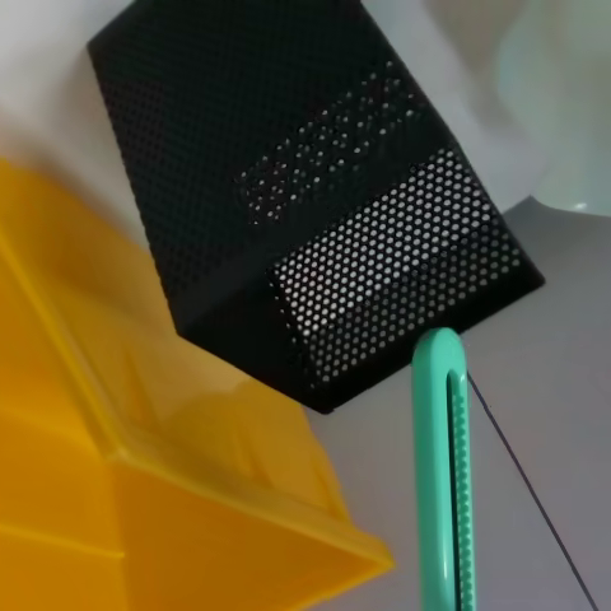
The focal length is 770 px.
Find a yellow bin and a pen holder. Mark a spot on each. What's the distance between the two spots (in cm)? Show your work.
Yellow bin: pixel (29, 471), depth ≈ 34.7 cm
Pen holder: pixel (309, 204), depth ≈ 15.9 cm
Difference across the image ≈ 14.7 cm
Depth difference = 34.7 − 15.9 = 18.8 cm
Straight-line distance = √(difference across the image² + depth difference²) = √(14.7² + 18.8²) = 23.9 cm
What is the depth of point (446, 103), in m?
0.290
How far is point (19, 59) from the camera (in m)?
0.226
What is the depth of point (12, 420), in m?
0.351
